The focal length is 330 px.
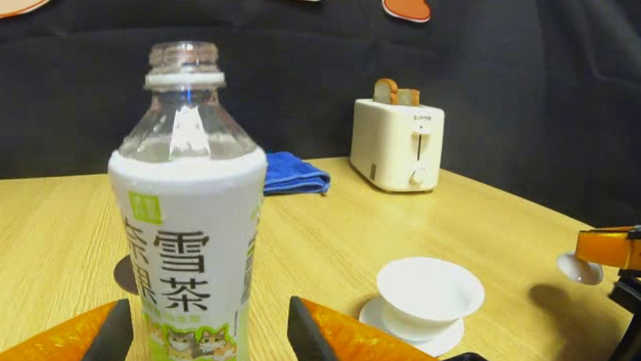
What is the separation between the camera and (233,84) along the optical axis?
0.58 meters

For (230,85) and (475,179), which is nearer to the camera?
(230,85)

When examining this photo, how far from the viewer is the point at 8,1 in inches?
11.11

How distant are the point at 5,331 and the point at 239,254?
0.23m

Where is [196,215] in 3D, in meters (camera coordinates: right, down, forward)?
(-0.037, 0.012, 0.093)

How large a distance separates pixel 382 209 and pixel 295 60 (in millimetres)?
374

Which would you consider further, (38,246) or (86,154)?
(86,154)

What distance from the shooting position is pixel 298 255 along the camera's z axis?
0.34 metres

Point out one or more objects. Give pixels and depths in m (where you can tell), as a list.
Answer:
- water bottle [189,240]
- worktop [3,252]: 0.229 m

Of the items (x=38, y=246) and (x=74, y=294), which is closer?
(x=74, y=294)

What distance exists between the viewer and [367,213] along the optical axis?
1.553ft

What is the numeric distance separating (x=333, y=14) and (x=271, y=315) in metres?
0.65

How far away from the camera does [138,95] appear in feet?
1.62

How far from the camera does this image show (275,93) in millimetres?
634

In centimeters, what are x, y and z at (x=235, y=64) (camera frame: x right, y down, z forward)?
(-14.8, -24.7, 56.3)

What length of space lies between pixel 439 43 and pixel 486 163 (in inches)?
16.13

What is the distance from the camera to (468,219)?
0.47 m

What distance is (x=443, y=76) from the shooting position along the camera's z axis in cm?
87.8
